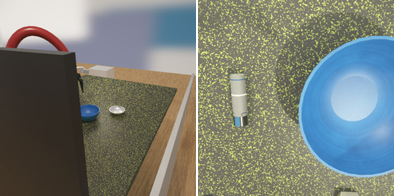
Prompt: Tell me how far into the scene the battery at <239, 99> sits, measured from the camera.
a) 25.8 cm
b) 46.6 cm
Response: a

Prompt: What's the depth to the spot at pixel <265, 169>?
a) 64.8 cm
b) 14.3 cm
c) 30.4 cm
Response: c

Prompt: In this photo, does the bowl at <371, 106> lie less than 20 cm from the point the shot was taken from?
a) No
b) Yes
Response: a

